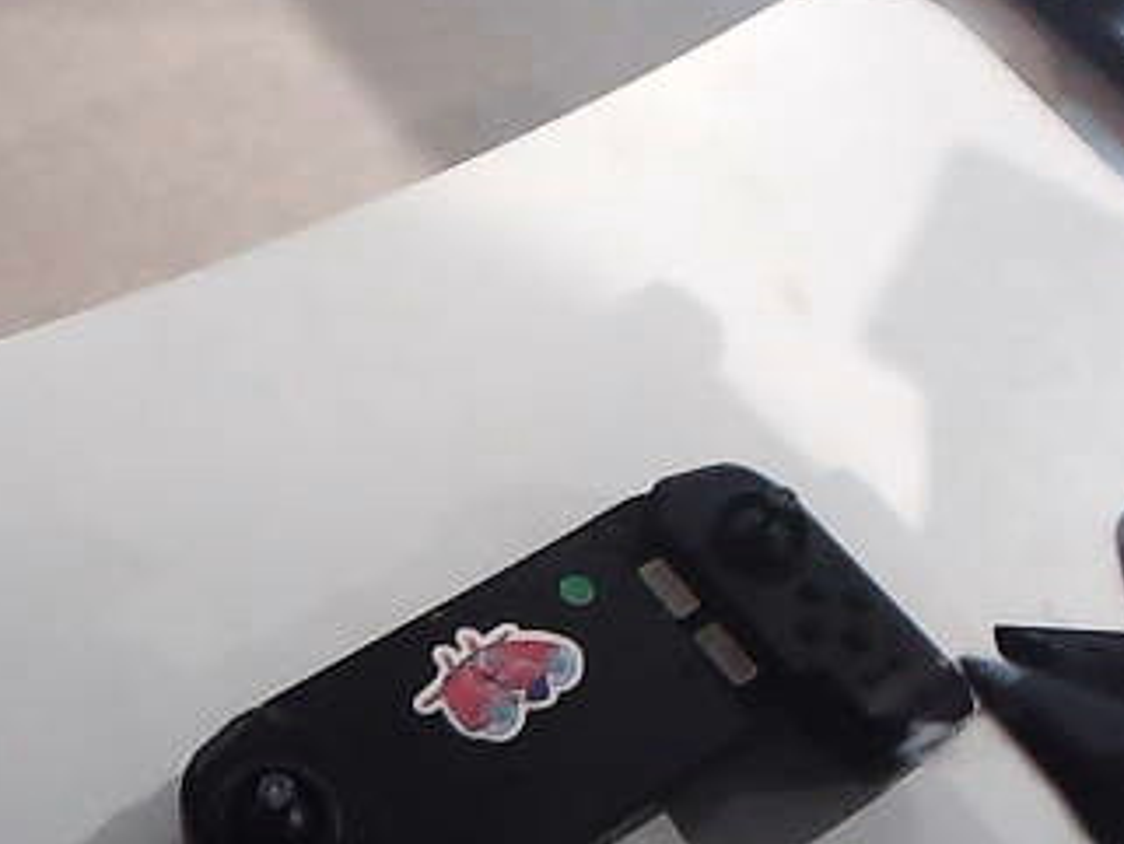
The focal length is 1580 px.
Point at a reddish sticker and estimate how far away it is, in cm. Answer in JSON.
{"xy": [512, 670], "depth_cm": 45.6}
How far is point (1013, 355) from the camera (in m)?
0.579
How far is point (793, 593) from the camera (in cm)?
46.8
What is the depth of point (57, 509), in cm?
50.0
